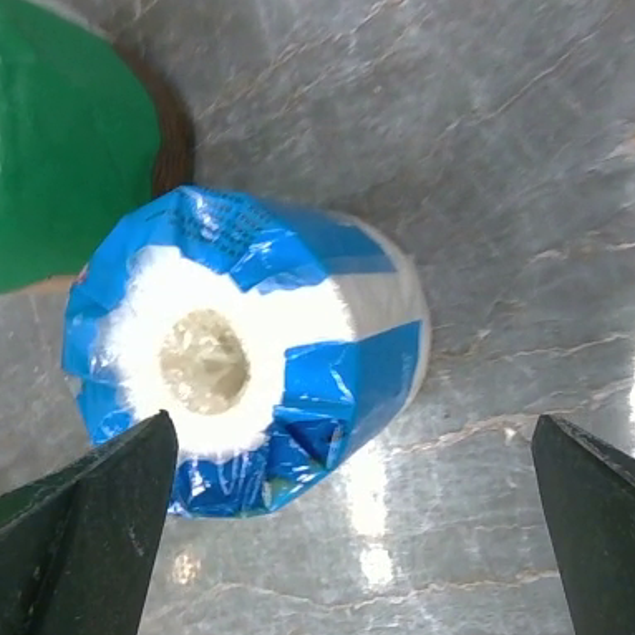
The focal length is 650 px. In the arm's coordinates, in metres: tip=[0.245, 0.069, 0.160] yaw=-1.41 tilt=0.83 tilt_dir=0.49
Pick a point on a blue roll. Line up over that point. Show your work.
Blue roll: at (267, 322)
Where the gripper would land: (467, 356)
Error right in the image ≈ -0.044 m
Error up in the image ≈ 0.022 m
Image right, in the arm's axes = (cos(yaw), sin(yaw)) = (cos(-1.41), sin(-1.41)) = (0.160, -0.987)
Image up, in the arm's axes = (-sin(yaw), cos(yaw)) = (0.987, 0.160)
Move = error right × image right + error up × image up = -0.044 × (0.160, -0.987) + 0.022 × (0.987, 0.160) = (0.015, 0.047) m
New position = tip + move = (0.245, 0.069) + (0.015, 0.047) = (0.260, 0.116) m
Length of the move = √(0.015² + 0.047²) = 0.049 m
Lined up before moving (within 0.02 m)? 0.049 ≥ 0.02, so no
